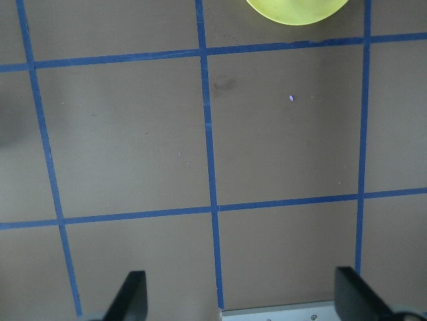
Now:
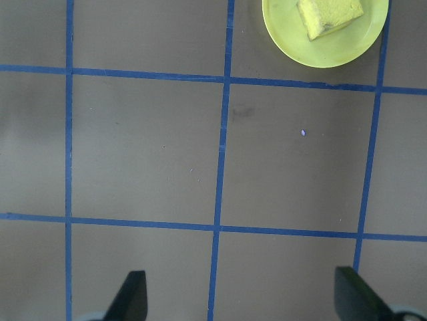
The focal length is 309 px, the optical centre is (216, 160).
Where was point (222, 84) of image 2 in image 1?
[198, 57]
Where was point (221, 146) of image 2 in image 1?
[206, 124]
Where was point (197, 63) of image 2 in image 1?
[168, 37]
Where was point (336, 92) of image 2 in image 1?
[322, 49]
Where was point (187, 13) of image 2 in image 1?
out of view
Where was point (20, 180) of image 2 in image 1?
[3, 188]
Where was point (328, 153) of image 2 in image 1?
[320, 116]
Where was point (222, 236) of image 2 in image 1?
[221, 216]
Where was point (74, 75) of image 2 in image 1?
[38, 70]
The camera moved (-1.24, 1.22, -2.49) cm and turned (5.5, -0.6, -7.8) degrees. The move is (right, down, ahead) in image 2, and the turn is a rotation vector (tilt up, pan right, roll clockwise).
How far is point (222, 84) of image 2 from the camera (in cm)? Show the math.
Match in image 1: (198, 57)
Lens distortion: small
With the camera's turn undone = (198, 57) rotated by (-5.5, 0.6, 7.8) degrees = (213, 88)
Parallax in x = 213 − 222 = -9 px, too small to triangulate
Depth ≈ 47.8 cm
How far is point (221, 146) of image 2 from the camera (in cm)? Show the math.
Match in image 1: (206, 124)
Lens distortion: small
With the camera's turn undone = (206, 124) rotated by (-5.5, 0.6, 7.8) degrees = (212, 153)
Parallax in x = 212 − 221 = -9 px, too small to triangulate
Depth ≈ 49.1 cm
